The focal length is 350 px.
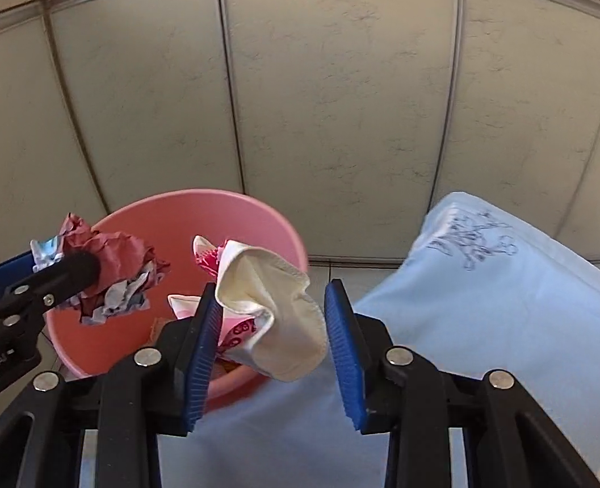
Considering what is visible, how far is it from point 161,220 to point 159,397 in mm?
307

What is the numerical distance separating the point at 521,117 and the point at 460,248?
1.551 ft

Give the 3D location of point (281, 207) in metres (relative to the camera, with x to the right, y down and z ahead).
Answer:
(-0.039, -0.079, 0.756)

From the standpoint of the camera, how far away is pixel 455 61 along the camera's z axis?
0.496 meters

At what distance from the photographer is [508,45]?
0.457m

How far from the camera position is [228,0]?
0.457m

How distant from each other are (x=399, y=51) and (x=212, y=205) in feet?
1.335

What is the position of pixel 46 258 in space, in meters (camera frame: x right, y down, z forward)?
(-0.137, 0.012, 0.154)

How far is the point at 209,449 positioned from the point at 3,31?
0.696m

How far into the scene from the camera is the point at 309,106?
0.586 meters

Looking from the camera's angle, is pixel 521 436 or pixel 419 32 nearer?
pixel 521 436

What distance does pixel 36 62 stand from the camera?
18.40 inches

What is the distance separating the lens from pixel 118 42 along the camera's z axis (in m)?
0.506

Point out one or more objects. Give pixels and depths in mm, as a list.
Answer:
- light blue floral cloth (516, 315): 234 mm

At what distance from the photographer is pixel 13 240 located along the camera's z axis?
1.624ft

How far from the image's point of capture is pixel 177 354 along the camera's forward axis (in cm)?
8.4

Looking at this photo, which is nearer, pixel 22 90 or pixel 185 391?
pixel 185 391

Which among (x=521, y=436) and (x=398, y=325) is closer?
(x=521, y=436)
